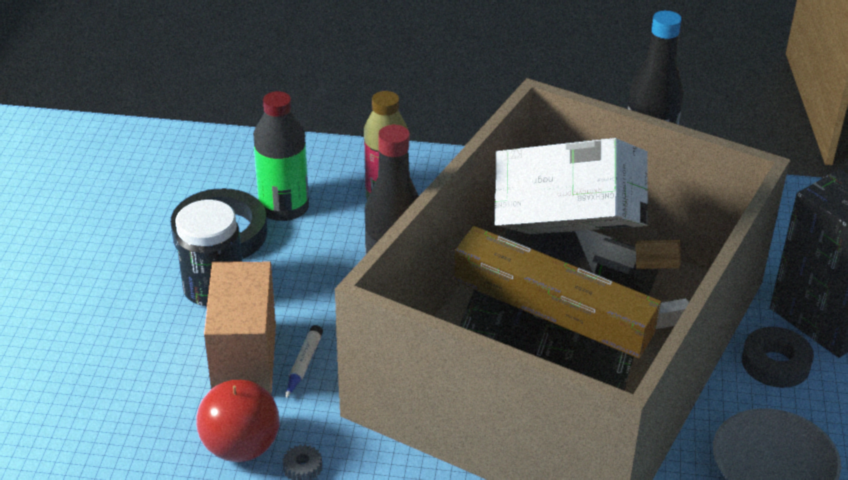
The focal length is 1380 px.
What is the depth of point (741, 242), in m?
1.31
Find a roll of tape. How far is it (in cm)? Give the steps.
Pixel: (775, 368)
Edge pixels: (743, 348), (811, 365)
Span in pixels = sqrt((811 - 743)^2 + (365 - 348)^2) = 70 px
Real span: about 6.9 cm
Depth = focal length * real span / span in pixels = 1380 * 6.9 / 70 = 136.0 cm
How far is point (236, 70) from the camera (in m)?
2.97
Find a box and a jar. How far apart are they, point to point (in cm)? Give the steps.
Box: pixel (572, 187), depth: about 131.7 cm
Jar: pixel (205, 245), depth: about 142.3 cm
Gap across the image: about 37.2 cm
Depth gap = 142.3 - 131.7 = 10.6 cm
Distance = sqrt(gap across the image^2 + depth gap^2) = sqrt(37.2^2 + 10.6^2) = 38.7 cm
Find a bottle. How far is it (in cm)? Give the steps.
Pixel: (281, 160)
Edge pixels: (255, 157), (306, 154)
Span in pixels = sqrt((306 - 255)^2 + (157 - 154)^2) = 51 px
Real span: about 5.7 cm
Depth = focal length * real span / span in pixels = 1380 * 5.7 / 51 = 154.2 cm
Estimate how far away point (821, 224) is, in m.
1.38
